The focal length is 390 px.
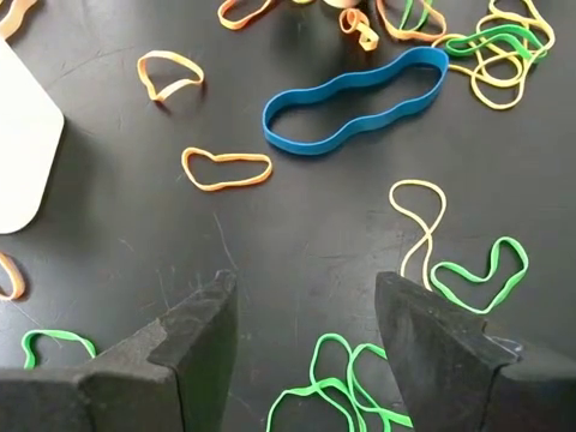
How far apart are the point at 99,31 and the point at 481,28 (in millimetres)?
356

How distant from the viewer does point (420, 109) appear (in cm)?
30.2

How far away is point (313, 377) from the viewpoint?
24.0cm

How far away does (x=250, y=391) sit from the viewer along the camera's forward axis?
0.24m

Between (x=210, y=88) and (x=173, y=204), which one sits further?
(x=210, y=88)

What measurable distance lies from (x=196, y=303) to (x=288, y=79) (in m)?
0.28

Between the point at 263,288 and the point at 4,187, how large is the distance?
0.21 meters

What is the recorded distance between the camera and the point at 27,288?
28.6 cm

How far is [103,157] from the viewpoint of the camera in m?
0.32

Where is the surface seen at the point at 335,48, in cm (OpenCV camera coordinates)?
(4.1, -14.5, 33.8)

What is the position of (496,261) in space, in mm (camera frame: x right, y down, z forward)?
(133, 29, 252)

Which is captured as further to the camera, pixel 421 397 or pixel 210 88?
pixel 210 88

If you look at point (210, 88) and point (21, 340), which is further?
point (210, 88)

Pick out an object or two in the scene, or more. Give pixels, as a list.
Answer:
- long blue band [353, 97]

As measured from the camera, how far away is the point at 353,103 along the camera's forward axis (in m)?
0.31

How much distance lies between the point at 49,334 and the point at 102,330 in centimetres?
3.9

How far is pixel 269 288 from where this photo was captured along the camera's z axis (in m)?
0.27

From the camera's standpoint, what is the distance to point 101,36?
380 mm
